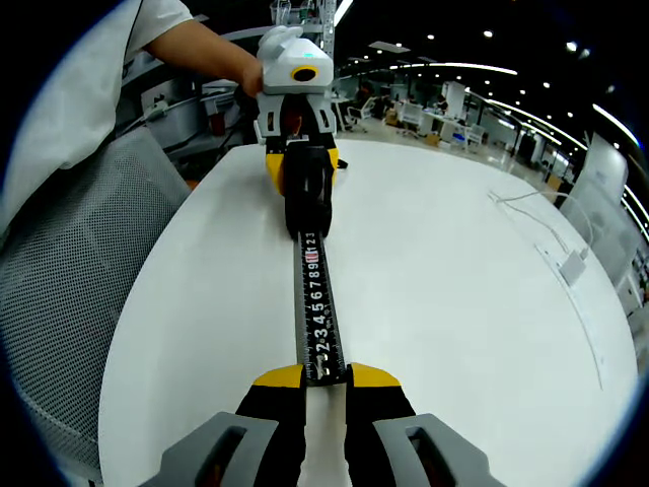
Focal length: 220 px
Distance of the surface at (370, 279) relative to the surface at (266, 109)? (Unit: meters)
0.224 m
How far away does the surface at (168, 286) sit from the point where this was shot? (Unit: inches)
6.4 in
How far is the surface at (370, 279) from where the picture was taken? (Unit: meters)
0.175 m
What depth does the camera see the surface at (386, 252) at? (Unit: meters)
0.197 m
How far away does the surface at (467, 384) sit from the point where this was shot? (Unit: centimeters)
10.9 cm
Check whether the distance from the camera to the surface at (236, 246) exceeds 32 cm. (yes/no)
no
